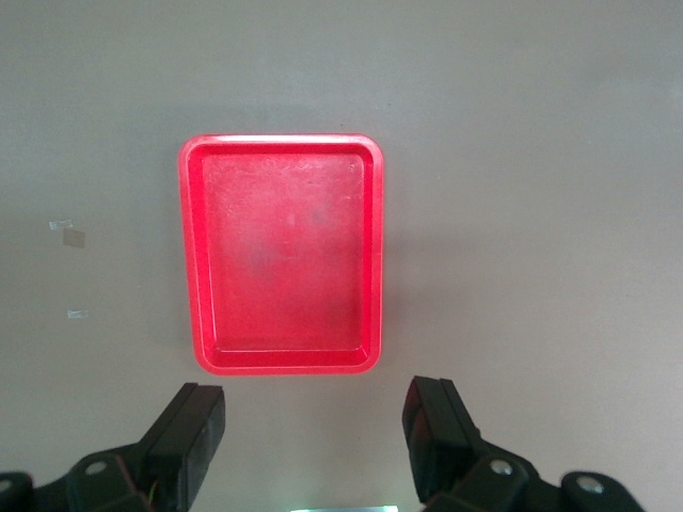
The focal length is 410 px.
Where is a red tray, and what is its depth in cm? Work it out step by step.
Location: (283, 208)
Endpoints: (281, 136), (283, 374)
Span in pixels = √((283 - 281)² + (374 - 136)²) = 238 px
True span ≈ 32.9 cm
Distance from the camera = focal length · true span / span in pixels = 410 · 32.9 / 238 = 56.7 cm
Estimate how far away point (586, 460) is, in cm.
66.9
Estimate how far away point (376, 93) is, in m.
0.54
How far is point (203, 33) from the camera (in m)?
0.52
